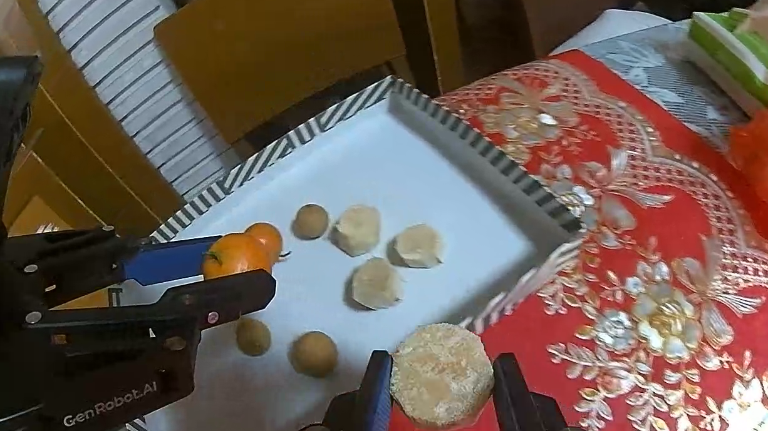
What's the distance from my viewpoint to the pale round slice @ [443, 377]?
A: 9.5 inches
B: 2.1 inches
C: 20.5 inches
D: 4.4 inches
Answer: D
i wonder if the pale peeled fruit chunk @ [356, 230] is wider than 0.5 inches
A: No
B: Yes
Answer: B
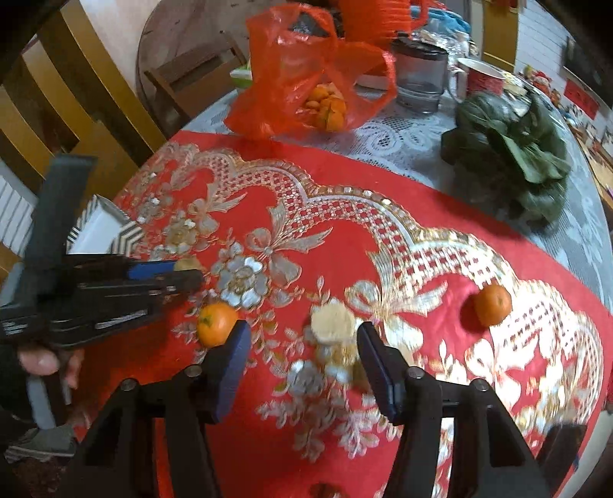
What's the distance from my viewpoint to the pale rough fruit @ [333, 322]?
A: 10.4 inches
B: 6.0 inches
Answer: B
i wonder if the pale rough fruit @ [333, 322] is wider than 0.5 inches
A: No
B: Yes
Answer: B
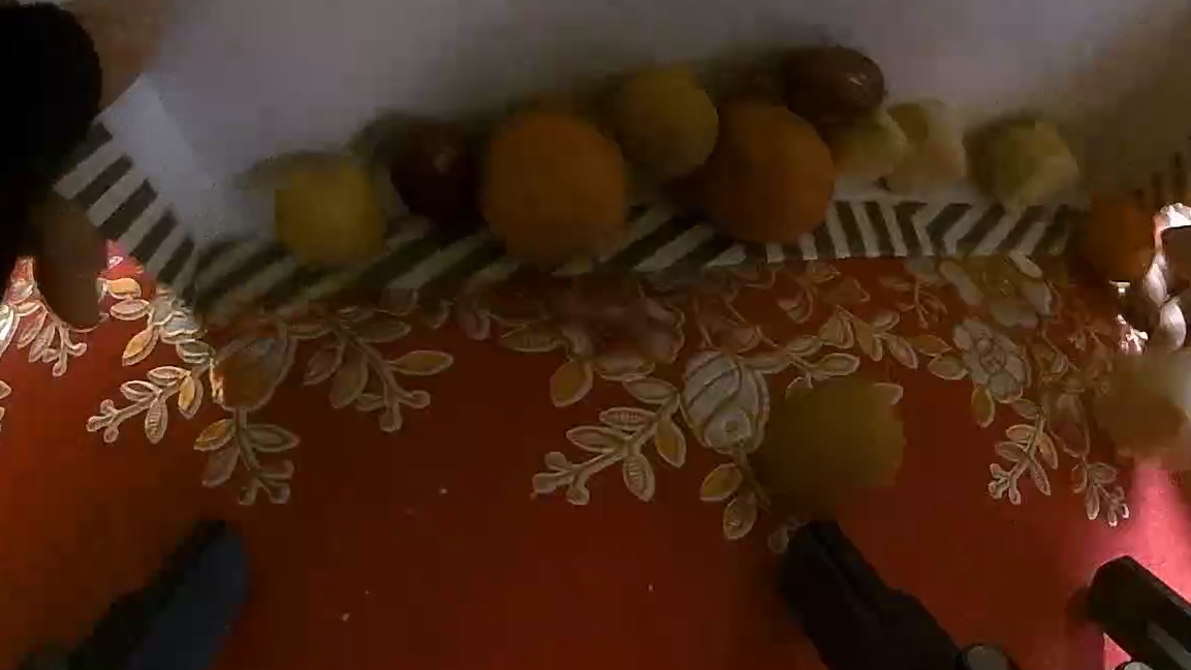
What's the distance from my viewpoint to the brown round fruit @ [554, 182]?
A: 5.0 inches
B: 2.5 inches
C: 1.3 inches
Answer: A
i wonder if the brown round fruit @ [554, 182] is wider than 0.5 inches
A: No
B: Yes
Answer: B
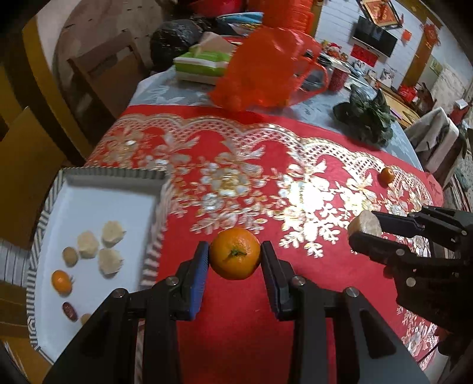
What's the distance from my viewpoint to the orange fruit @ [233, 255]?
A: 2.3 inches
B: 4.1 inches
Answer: B
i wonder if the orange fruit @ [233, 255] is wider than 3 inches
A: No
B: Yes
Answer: A
